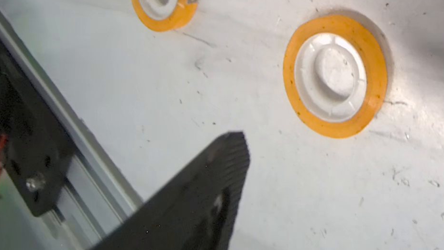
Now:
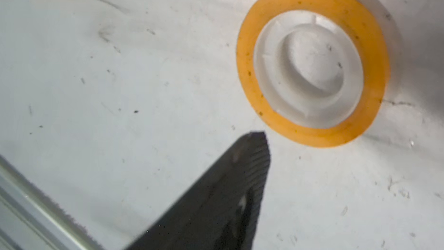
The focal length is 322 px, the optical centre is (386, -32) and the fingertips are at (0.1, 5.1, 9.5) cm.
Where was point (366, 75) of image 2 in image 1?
[368, 79]
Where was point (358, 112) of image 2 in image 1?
[363, 108]
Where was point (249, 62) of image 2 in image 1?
[291, 74]
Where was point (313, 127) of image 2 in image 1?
[334, 122]
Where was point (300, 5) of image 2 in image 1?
[323, 29]
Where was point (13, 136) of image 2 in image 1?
[128, 150]
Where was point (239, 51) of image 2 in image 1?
[285, 66]
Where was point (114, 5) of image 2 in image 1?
[206, 42]
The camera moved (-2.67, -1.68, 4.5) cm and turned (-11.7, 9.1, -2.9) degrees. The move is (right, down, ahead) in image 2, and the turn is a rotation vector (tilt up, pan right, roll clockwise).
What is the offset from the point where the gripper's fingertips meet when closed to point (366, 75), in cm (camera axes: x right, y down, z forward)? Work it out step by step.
In image 1: (368, 79)
Lens distortion: small
Without the rotation = (368, 79) rotated by (11.7, -9.1, 2.9) degrees = (314, 9)
Shift in y = 9 − 75 = -66 px
Pixels from centre = 9 − (-32) = 41 px
Depth = (focal length × move down − pixels from centre × move ahead) / shift = (322 × (-1.68) − 41 × 4.5) / (-66) = (-540.96 − 184.5) / (-66) = -725.46 / (-66) = 11.0 cm
Right of the camera ≈ -0.7 cm
Down from the camera ≈ 3.4 cm
From the fingertips = (right, down, depth) − fingertips = (-0.7, 3.4, 11.0) − (0.1, 5.1, 9.5) = (-0.8, -1.7, 1.5) cm
If I closed now, would that point be between the fingertips? no
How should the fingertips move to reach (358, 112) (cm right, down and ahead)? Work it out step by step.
In image 1: (363, 108)
Lens distortion: small
Without the rotation = (363, 108) rotated by (11.7, -9.1, 2.9) degrees = (308, 35)
Shift in y = 35 − 112 = -77 px
Pixels from centre = 35 − (-32) = 67 px
Depth = (focal length × move down − pixels from centre × move ahead) / shift = (322 × (-1.68) − 67 × 4.5) / (-77) = (-540.96 − 301.5) / (-77) = -842.46 / (-77) = 10.9 cm
Right of the camera ≈ -0.9 cm
Down from the camera ≈ 4.6 cm
From the fingertips = (right, down, depth) − fingertips = (-0.9, 4.6, 10.9) − (0.1, 5.1, 9.5) = (-1.0, -0.5, 1.4) cm
If I closed now, would that point be between the fingertips? maybe
